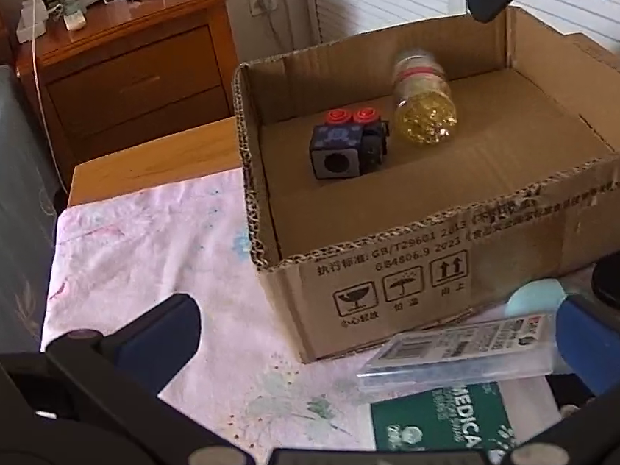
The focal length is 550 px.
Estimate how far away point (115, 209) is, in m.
0.40
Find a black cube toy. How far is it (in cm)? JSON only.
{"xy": [349, 142], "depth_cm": 36.5}
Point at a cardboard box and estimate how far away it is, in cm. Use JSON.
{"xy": [341, 268], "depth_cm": 24.0}
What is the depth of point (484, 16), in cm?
26.2
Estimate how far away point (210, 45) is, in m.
1.12
